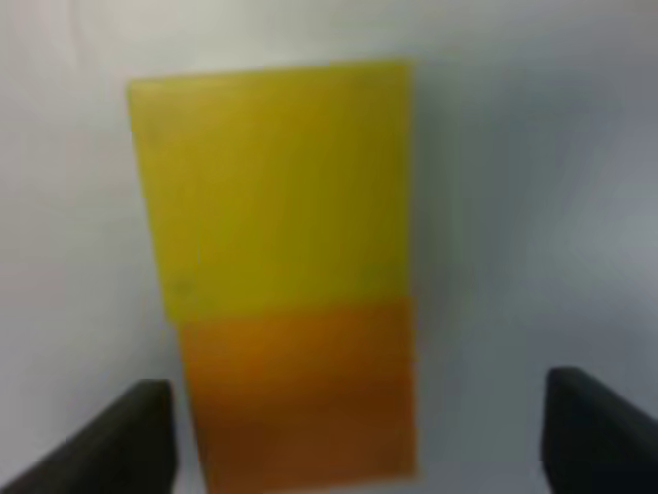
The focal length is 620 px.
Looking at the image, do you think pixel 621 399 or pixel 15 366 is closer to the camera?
pixel 621 399

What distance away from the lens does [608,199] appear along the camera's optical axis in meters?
0.144

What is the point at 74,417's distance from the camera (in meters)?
0.149

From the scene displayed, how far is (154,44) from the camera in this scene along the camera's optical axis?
4.87 inches

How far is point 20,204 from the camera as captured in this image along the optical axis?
0.429 ft

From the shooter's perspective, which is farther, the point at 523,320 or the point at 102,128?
the point at 523,320

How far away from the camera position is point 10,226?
5.21 inches

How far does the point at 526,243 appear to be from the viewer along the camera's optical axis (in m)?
0.145

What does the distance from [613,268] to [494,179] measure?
0.120ft

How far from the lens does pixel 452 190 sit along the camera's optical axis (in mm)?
140

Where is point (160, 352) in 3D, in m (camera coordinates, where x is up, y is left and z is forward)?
(-0.024, 0.039, 0.146)

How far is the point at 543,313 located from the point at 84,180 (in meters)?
0.107

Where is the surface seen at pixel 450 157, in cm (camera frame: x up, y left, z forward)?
(2.0, -2.6, 13.7)

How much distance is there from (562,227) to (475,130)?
0.104 ft

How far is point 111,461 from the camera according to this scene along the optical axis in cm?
9.6

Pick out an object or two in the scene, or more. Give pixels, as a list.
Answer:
- yellow cube (272, 185)

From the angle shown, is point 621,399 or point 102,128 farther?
point 102,128

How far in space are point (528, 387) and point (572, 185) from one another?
0.166 feet
